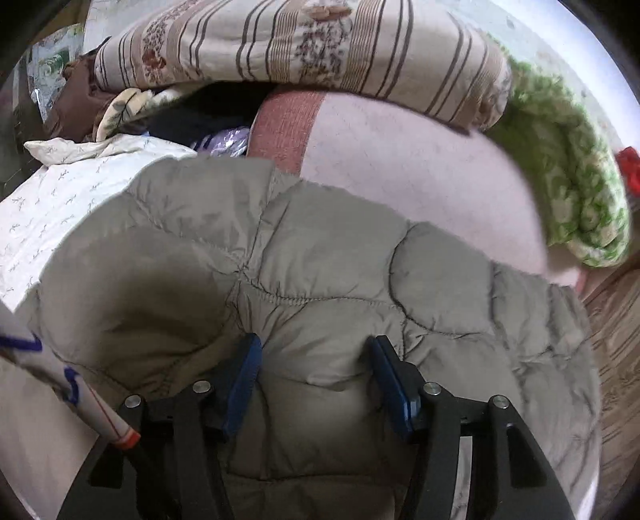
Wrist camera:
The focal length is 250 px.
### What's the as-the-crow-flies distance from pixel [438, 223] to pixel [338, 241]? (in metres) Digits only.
0.261

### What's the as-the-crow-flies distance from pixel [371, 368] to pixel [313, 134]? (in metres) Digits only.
0.298

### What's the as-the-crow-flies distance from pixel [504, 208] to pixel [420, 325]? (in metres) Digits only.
0.344

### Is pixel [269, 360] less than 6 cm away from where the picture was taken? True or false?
false

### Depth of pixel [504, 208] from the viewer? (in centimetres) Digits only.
30.3

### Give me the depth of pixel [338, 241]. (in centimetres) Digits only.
12.8

